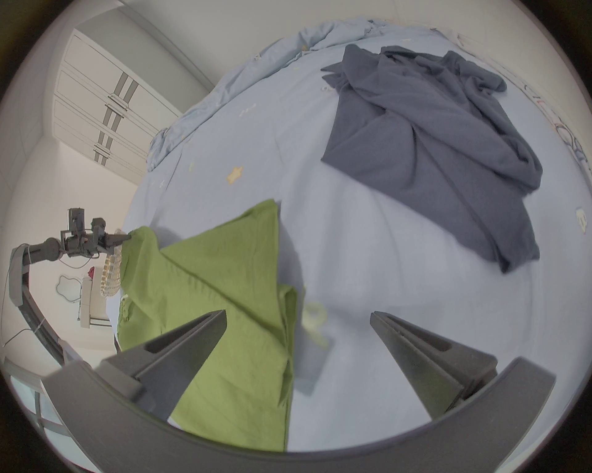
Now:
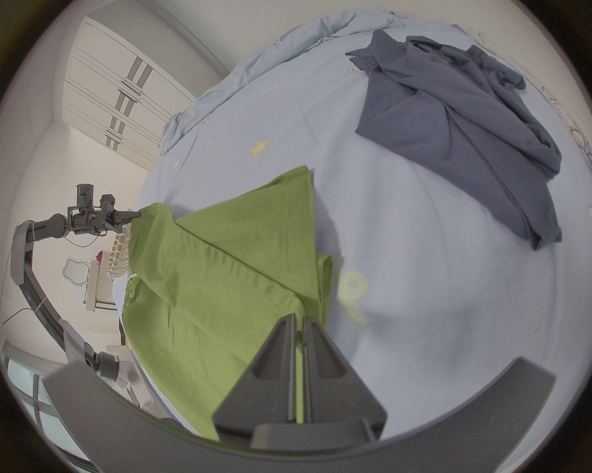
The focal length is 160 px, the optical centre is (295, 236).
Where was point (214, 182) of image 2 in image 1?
[195, 208]
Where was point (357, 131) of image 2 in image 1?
[323, 159]
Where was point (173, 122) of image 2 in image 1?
[160, 138]
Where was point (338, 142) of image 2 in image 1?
[305, 171]
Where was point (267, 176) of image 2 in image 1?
[241, 205]
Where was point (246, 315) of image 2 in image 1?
[226, 338]
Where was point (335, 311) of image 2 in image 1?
[300, 335]
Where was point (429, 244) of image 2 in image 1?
[386, 275]
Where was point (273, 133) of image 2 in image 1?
[248, 159]
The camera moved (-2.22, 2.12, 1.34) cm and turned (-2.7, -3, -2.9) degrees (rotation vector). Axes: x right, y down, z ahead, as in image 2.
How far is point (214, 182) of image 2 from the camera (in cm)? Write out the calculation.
In image 1: (195, 208)
Lens distortion: too large to triangulate
Depth ≈ 24.7 cm
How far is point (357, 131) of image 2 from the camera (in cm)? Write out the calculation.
In image 1: (323, 159)
Lens distortion: too large to triangulate
Depth ≈ 14.3 cm
